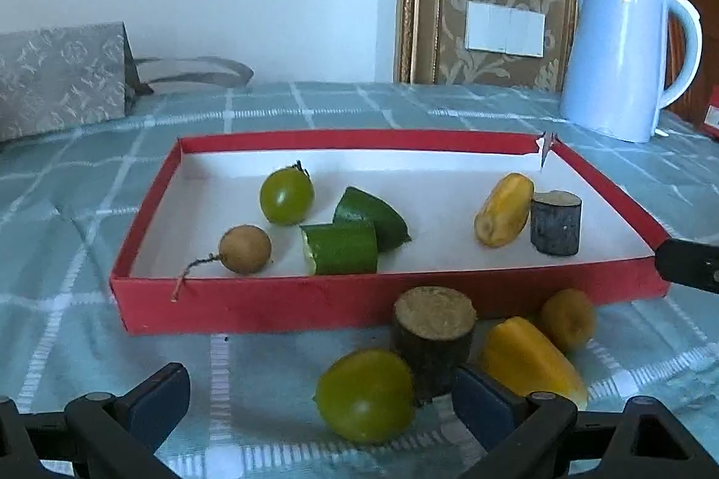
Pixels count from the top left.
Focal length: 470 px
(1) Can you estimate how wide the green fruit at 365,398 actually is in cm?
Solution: 3.4 centimeters, roughly.
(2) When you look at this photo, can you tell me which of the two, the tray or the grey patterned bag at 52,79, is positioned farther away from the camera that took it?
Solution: Farther: the grey patterned bag
